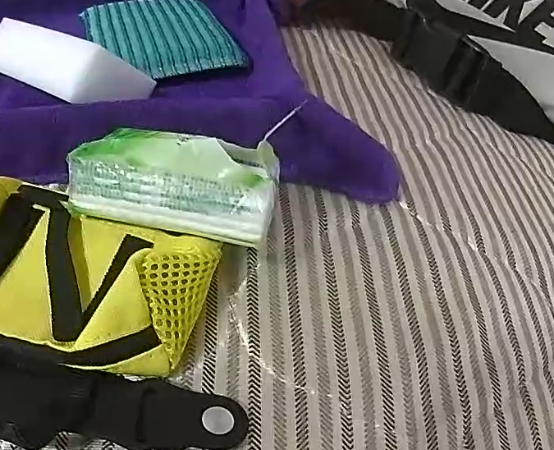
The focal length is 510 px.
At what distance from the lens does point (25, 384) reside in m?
0.143

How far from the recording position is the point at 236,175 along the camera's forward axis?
173 mm

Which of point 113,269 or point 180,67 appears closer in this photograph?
point 113,269

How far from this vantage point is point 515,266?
0.740 feet

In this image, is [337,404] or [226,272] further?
[226,272]

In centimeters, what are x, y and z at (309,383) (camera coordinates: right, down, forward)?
(1.2, 5.3, 16.7)

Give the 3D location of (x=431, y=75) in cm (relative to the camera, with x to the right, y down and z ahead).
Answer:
(10.9, -10.5, 32.9)

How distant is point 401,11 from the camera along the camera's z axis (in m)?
0.353

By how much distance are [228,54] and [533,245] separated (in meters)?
0.194

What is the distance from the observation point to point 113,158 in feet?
0.567

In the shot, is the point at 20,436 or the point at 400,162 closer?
the point at 20,436

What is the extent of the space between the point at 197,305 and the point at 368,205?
102mm

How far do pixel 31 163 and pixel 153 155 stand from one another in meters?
0.078

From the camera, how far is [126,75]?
22.6 centimetres

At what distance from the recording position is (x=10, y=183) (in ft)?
0.609

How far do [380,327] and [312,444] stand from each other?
56mm

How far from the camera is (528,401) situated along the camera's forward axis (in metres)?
0.175
